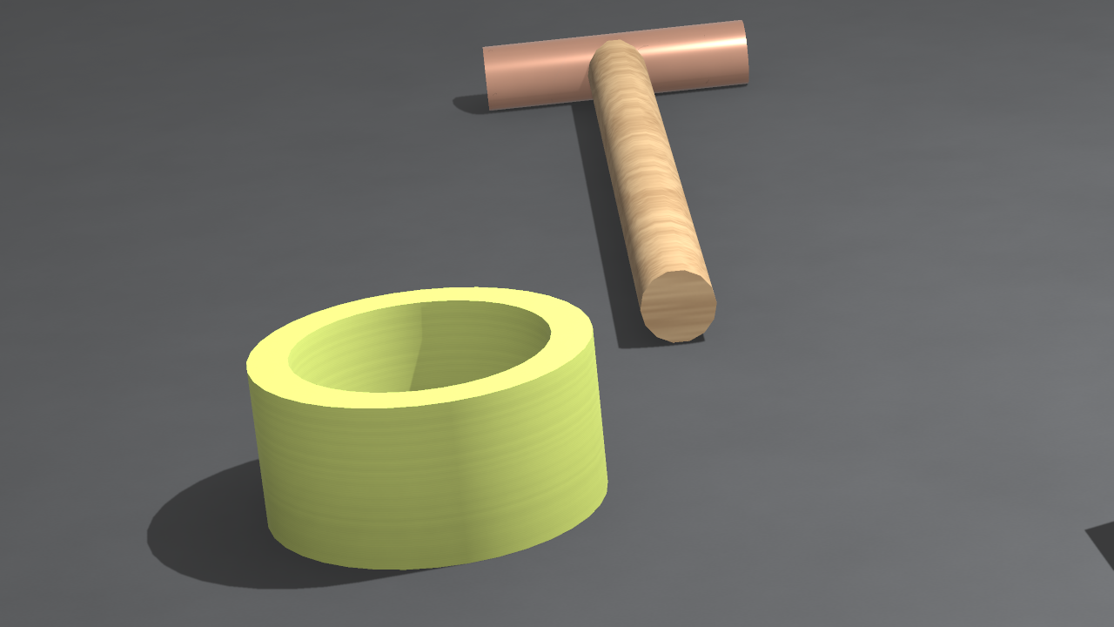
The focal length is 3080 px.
What's the camera's distance to the surface at (452, 396)?
A) 84.1 cm
B) 55.3 cm
C) 127.9 cm
D) 36.4 cm

A

When you look at this photo, can you tell me which of the two, the surface at (648, 274) or the surface at (597, 205), is positioned farther away from the camera that took it?
A) the surface at (597, 205)
B) the surface at (648, 274)

A

Estimate the real-world distance between the surface at (648, 274) and the hammer at (635, 143).
A) 6.8 cm
B) 14.6 cm
C) 31.2 cm

B

Distance of the hammer at (635, 143) from the lens?
A) 58.5 cm
B) 114.1 cm

B

